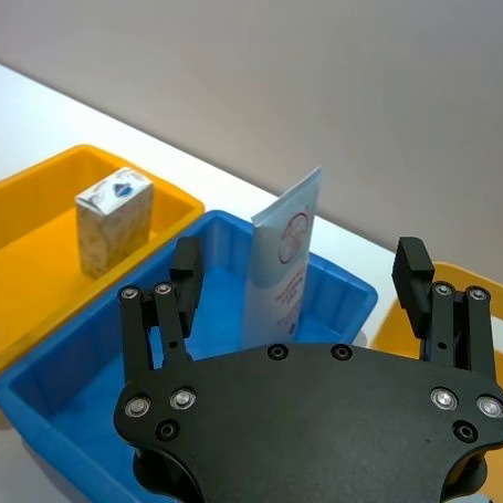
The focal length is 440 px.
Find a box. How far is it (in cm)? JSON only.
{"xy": [112, 207], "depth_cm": 36.5}
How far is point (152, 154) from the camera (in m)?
0.599
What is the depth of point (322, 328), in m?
0.424
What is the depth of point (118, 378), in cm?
35.3
